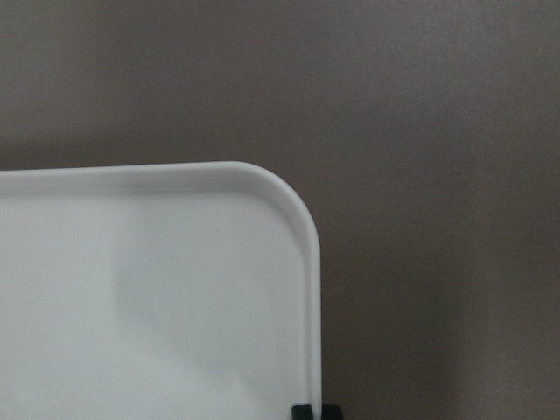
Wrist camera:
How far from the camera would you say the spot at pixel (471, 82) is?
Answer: Looks like 19.0 cm.
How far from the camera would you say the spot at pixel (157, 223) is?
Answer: Looks like 20.7 cm.
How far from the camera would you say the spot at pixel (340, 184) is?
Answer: Looks like 19.9 cm.
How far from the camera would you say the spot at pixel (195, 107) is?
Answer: Looks like 21.5 cm.
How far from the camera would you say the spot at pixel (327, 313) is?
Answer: Looks like 19.7 cm.
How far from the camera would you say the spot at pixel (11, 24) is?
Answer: Looks like 23.7 cm.
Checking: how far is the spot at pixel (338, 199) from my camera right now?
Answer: 19.9 cm, roughly.
